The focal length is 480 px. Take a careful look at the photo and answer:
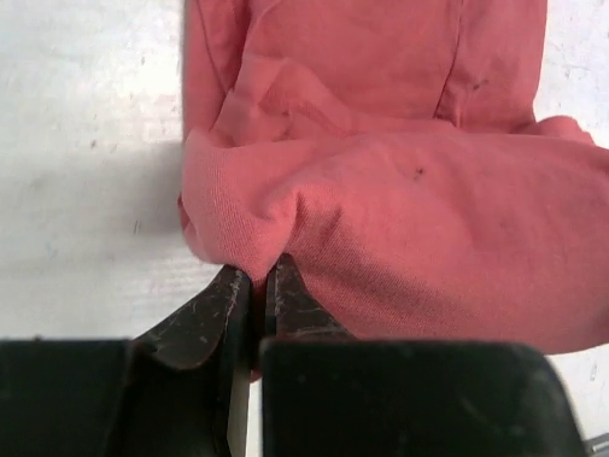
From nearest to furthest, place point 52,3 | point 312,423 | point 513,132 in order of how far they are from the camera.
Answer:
point 312,423 < point 52,3 < point 513,132

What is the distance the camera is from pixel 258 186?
0.496ft

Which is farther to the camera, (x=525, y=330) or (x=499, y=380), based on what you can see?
(x=525, y=330)

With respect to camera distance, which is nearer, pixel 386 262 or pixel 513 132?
pixel 386 262

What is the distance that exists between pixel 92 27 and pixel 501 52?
0.721ft

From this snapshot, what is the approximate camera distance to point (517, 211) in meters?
0.179

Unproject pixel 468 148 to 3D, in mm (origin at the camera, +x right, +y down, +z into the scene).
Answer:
(65, -32, 190)

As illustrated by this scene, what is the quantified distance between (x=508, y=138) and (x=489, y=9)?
0.345 feet

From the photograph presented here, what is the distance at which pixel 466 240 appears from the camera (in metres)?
0.171

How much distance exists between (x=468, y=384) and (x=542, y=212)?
0.167m

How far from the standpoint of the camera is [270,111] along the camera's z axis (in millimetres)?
219

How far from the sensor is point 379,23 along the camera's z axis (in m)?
0.249

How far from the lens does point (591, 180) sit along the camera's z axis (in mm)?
190

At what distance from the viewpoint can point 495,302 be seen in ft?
0.539

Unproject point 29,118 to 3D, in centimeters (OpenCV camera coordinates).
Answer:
(-12.4, -5.0, 20.5)

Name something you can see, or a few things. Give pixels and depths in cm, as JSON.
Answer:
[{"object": "pinched cloth", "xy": [268, 220], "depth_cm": 13.7}]

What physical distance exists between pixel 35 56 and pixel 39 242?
85 mm

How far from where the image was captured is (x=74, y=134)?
214mm
